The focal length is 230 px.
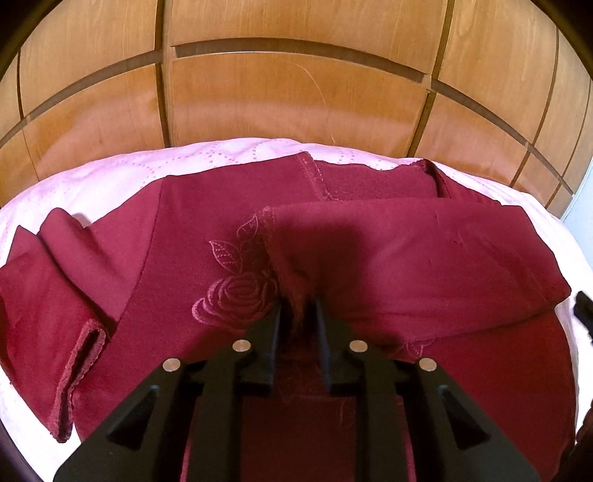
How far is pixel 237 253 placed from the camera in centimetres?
13.8

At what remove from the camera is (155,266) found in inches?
4.90

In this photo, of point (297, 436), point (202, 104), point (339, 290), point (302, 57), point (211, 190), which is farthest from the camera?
point (202, 104)

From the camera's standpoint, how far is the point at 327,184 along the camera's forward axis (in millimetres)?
187

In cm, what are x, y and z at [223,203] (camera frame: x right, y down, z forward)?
(-5.3, -3.4, 16.2)

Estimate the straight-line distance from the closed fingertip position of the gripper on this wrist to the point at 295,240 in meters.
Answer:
0.040

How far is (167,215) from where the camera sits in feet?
0.484

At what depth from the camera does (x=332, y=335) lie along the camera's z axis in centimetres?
8.6

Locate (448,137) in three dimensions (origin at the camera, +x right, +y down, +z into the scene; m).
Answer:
(0.287, -0.208, 0.317)

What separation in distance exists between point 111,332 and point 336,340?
12.2cm

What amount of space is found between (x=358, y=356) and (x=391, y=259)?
0.255 feet

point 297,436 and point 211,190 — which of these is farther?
point 211,190

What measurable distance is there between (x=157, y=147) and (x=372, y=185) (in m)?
0.324

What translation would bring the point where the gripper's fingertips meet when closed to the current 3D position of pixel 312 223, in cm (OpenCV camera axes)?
(1.1, -5.0, 0.4)

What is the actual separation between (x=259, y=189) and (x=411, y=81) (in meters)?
0.305

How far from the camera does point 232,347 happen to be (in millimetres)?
76

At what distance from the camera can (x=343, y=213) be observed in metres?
0.136

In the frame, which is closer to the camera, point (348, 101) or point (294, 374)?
point (294, 374)

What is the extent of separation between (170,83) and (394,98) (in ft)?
1.091

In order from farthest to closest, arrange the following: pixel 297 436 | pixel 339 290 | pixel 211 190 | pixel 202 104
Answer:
pixel 202 104, pixel 211 190, pixel 339 290, pixel 297 436

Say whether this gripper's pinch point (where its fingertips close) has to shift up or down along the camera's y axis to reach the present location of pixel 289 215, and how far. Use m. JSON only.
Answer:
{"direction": "up", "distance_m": 0.055}

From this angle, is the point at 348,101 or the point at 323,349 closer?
the point at 323,349

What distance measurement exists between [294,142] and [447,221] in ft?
0.637

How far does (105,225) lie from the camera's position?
138 millimetres

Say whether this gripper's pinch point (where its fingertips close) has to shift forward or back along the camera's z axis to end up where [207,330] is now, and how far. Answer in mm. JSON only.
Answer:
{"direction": "back", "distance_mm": 24}

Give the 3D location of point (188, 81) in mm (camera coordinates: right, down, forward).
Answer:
(-148, -234, 226)

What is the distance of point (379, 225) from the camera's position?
136 mm
